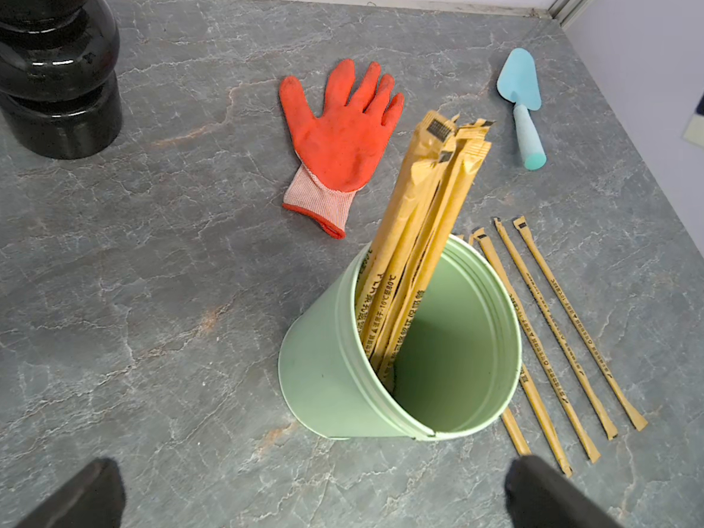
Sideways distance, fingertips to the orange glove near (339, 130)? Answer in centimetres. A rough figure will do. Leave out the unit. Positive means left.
-4
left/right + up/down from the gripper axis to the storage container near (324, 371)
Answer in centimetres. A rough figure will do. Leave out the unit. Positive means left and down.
-1, 7
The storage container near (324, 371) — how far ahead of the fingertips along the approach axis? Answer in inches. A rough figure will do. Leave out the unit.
5
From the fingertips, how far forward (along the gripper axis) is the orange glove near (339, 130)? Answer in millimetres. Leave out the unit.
385
